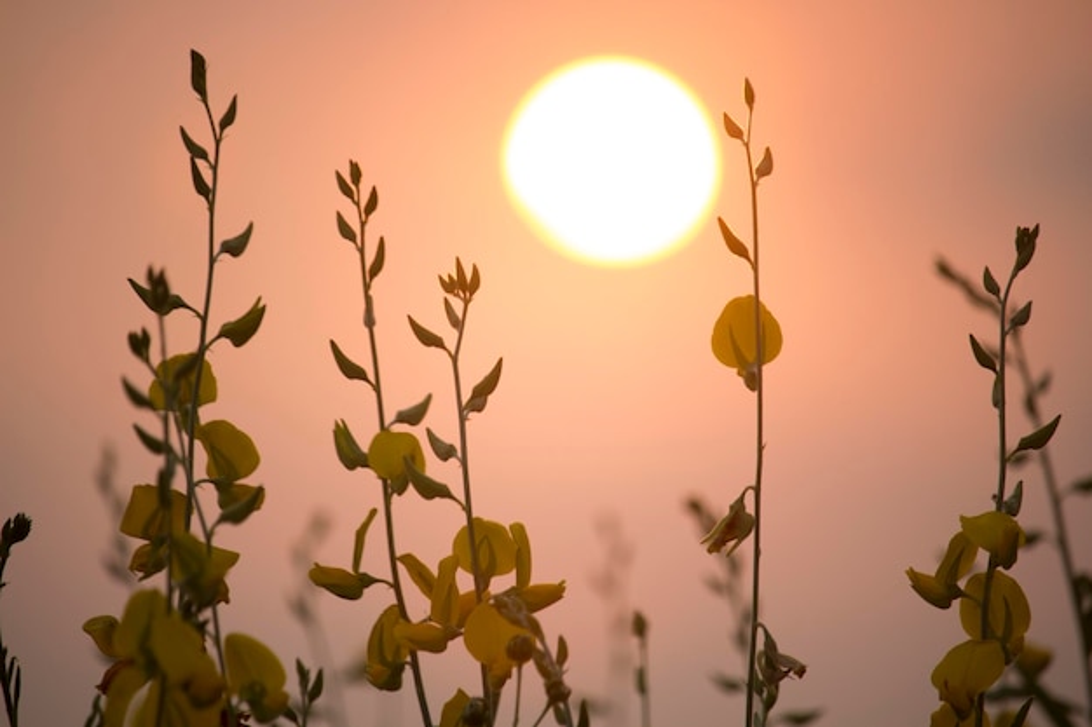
<question>How far is the yellow flower at pixel (745,337) from me, looking through this camera in centimeters?</question>
<answer>57.1</answer>
<question>Would the yellow flower at pixel (745,337) go between two walls 4 centimetres apart? (Y/N)</question>
<answer>Y</answer>
